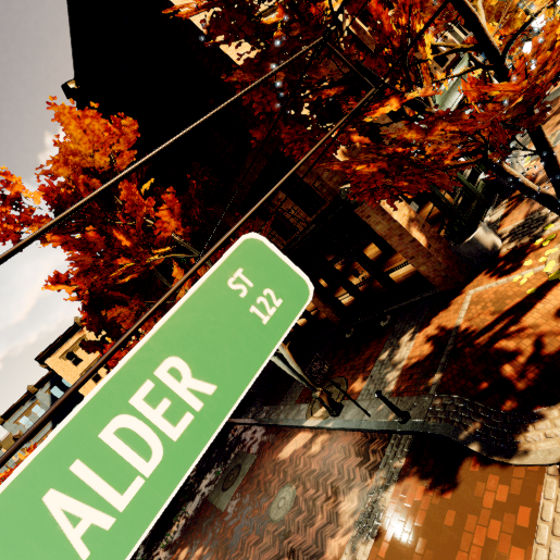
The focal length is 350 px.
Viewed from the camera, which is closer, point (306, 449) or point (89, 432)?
point (89, 432)

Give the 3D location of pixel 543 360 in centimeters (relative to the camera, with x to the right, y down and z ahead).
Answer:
(446, 138, 633)

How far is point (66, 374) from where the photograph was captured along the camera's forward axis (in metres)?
37.2

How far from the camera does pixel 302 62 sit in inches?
246

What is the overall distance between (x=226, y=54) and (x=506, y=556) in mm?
11144

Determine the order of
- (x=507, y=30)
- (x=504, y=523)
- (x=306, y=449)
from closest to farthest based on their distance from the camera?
(x=504, y=523)
(x=306, y=449)
(x=507, y=30)

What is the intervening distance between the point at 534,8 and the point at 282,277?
6.48 m

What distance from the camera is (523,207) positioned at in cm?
1057

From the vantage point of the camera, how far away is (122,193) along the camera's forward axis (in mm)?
6876

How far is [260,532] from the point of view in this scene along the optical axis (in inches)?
353

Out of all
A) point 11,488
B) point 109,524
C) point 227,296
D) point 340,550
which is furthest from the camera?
point 340,550

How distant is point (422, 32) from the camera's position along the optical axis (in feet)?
7.76

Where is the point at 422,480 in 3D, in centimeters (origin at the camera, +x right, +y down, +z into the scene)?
(250, 357, 642)

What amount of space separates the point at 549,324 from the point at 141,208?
8316 millimetres

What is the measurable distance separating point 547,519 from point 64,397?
19.4ft

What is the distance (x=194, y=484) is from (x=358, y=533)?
441 inches

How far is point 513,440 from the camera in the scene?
18.6 feet

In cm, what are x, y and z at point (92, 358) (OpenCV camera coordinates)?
(-2209, 919, 3913)

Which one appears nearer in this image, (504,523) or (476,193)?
(504,523)

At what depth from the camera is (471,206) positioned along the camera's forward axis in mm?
11782

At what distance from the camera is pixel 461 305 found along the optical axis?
9333 mm

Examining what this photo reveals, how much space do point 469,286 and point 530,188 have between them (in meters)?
3.25

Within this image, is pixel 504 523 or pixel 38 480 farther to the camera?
pixel 504 523
